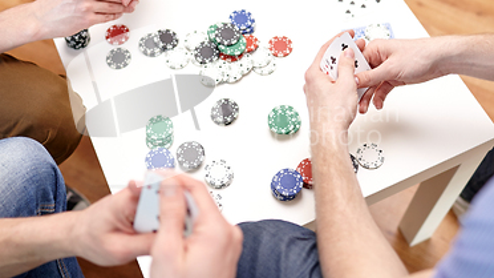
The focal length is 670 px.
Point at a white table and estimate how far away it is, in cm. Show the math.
Pixel: (307, 16)
Opposite edges: (56, 40), (478, 160)
Apparent size = √((478 - 56)² + (160 - 40)²) = 439 px
True size ≈ 58.5 cm
Depth = focal length · true size / apparent size = 670 · 58.5 / 439 = 89.3 cm
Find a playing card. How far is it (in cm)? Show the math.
Pixel: (336, 53)
Opposite edges: (332, 41), (365, 91)
Apparent size = √((365 - 332)² + (91 - 41)²) = 60 px
True size ≈ 6.8 cm
Depth = focal length · true size / apparent size = 670 · 6.8 / 60 = 75.9 cm
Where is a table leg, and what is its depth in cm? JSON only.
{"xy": [438, 197], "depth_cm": 94.2}
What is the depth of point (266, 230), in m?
0.706
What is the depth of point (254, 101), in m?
0.860
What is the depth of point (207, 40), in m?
0.911
